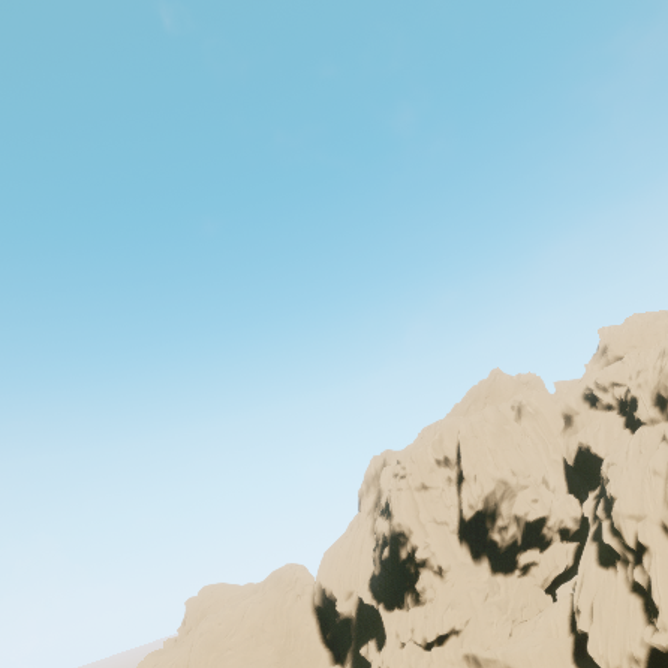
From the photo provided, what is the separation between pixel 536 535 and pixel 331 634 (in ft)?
122

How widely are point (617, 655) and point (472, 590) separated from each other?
16701mm

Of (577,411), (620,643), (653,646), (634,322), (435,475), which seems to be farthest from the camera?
(634,322)

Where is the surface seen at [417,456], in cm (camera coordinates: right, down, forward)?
(1014, 1498, 6173)

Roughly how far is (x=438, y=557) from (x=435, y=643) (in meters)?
8.18

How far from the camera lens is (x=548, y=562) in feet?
202

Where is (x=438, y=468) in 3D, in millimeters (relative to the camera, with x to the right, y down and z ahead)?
(12615, 16303, 61420)

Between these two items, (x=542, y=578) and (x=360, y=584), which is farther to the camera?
(x=360, y=584)

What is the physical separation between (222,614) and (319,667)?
17411 millimetres

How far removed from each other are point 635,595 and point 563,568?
15526 mm

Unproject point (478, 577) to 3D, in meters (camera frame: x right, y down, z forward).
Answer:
(16.85, 28.52, 60.27)

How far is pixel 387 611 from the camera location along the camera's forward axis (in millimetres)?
62580

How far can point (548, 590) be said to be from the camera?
6256cm

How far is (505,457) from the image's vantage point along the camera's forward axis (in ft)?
200

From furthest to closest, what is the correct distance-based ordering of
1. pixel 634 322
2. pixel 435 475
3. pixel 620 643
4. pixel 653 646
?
1. pixel 634 322
2. pixel 435 475
3. pixel 620 643
4. pixel 653 646

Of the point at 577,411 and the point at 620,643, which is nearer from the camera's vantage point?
the point at 620,643

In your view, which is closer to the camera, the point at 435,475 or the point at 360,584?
the point at 435,475

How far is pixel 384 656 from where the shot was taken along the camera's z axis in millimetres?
58973

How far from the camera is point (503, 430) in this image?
64.4m

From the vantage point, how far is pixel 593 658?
45528mm

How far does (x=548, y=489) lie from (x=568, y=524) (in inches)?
178

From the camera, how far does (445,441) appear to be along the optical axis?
6215cm

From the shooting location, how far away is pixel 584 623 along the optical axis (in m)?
48.6
